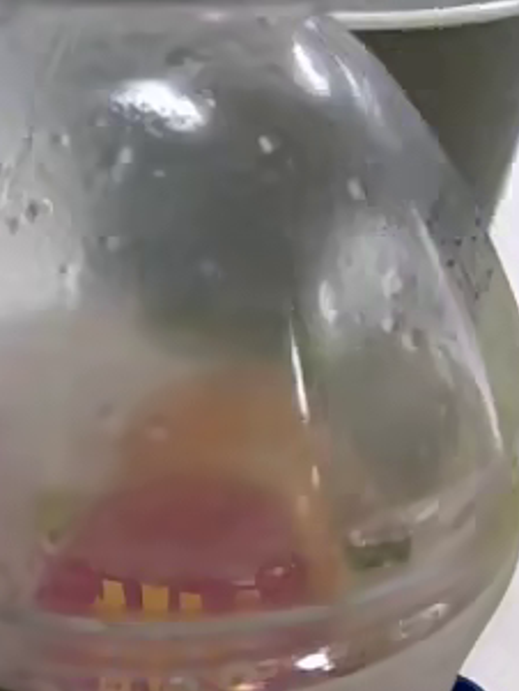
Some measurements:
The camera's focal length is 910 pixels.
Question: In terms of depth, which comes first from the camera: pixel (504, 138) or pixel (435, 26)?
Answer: Pixel (435, 26)

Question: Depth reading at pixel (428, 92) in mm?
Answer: Approx. 273 millimeters

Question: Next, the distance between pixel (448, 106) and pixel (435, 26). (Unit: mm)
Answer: Approx. 28 millimeters

